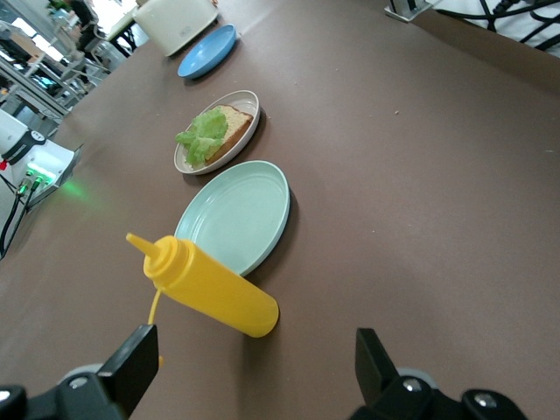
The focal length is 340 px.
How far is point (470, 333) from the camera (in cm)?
25.9
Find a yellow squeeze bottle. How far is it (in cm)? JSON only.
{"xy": [181, 270], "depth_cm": 26.8}
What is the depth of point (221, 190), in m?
0.53
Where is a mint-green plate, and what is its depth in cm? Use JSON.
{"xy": [236, 219], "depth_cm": 47.9}
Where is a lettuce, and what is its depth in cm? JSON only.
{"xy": [203, 139], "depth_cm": 54.9}
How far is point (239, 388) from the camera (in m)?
0.34
